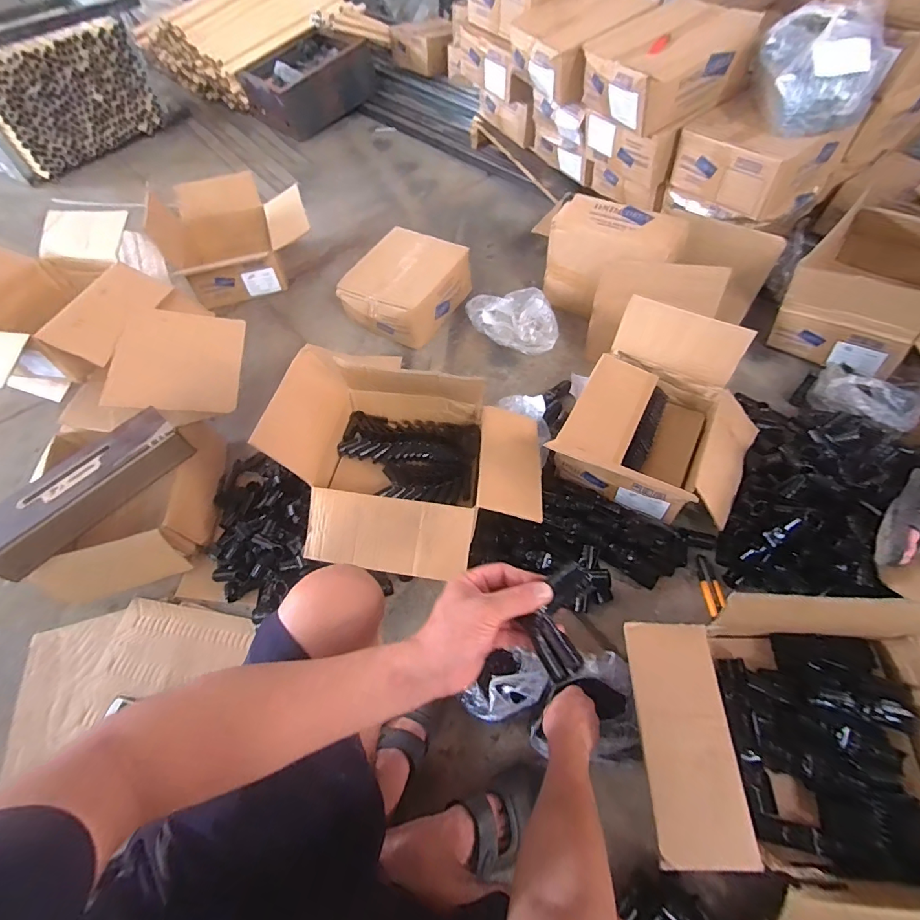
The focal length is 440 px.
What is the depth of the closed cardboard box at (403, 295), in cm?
130.8
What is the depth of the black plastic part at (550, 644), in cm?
39.8
